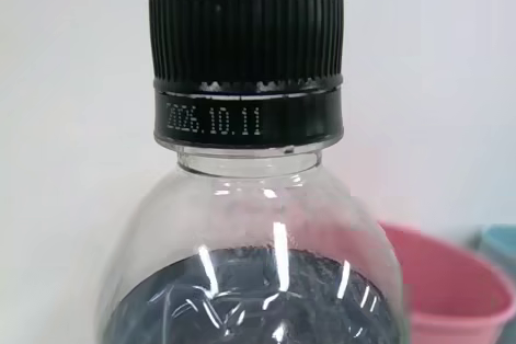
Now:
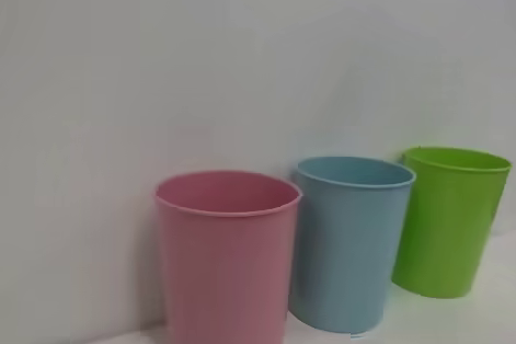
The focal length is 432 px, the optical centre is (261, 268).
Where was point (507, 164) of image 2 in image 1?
out of view
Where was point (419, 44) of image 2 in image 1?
out of view
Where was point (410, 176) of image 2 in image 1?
out of view
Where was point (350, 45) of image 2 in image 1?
out of view
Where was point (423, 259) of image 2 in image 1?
out of view
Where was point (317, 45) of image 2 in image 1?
out of view
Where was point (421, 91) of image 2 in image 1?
out of view
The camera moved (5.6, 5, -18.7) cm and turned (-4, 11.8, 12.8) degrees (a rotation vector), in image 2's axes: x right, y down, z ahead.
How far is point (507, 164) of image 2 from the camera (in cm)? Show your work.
In image 1: out of view, so can't triangulate
Depth by eye ~ 66.6 cm
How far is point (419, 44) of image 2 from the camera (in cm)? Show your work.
In image 1: out of view, so can't triangulate
Depth by eye ~ 65.7 cm
